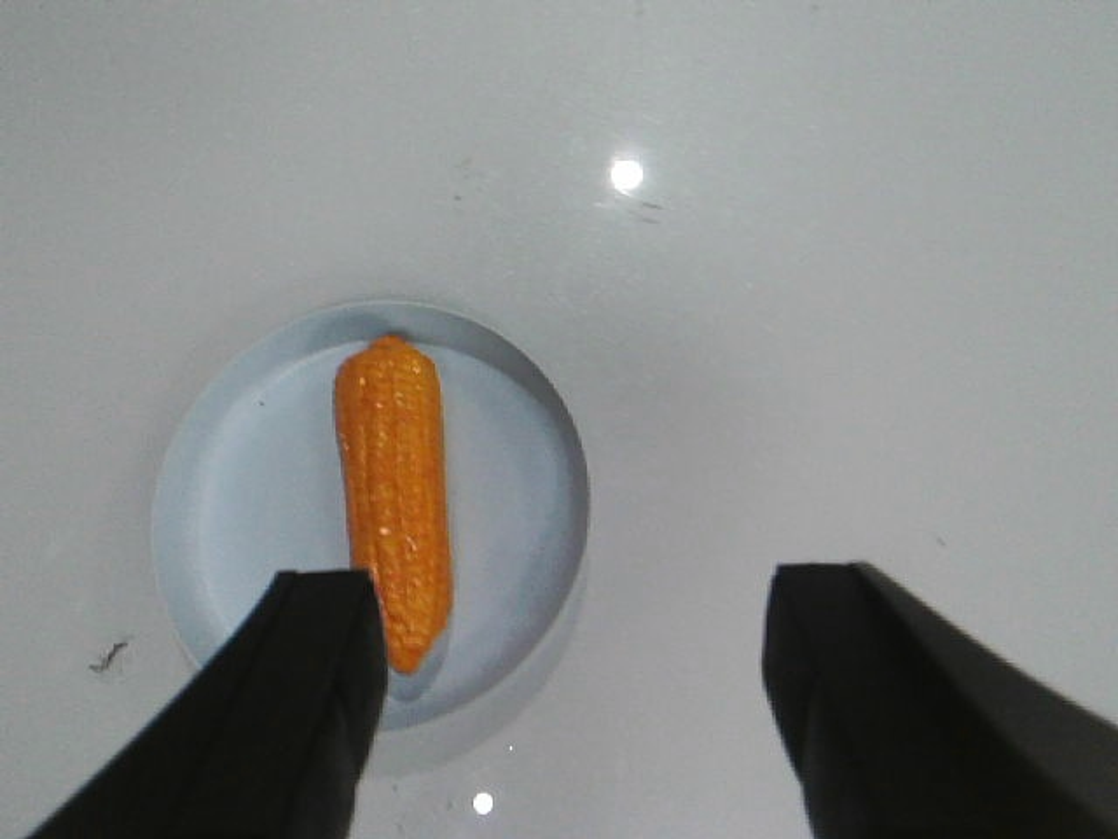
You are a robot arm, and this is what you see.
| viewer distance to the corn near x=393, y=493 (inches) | 13 |
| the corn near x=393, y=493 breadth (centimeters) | 4 |
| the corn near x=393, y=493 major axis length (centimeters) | 14 |
